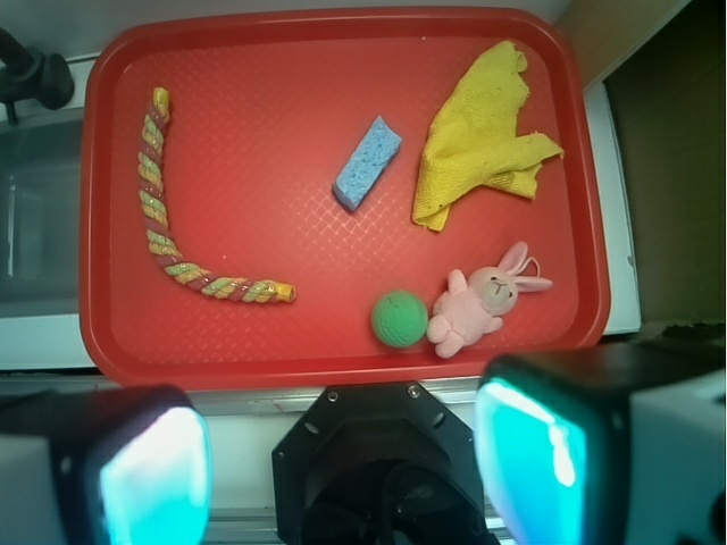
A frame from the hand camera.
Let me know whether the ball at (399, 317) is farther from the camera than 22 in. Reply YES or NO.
NO.
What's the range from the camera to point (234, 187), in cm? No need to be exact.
Around 30 cm.
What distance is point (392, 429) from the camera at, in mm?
Around 248 mm.
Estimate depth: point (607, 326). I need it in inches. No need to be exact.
Around 12 in.
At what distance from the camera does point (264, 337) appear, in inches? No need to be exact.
Around 11 in.
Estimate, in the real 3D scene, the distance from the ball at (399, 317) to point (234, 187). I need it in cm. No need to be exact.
Around 16 cm.
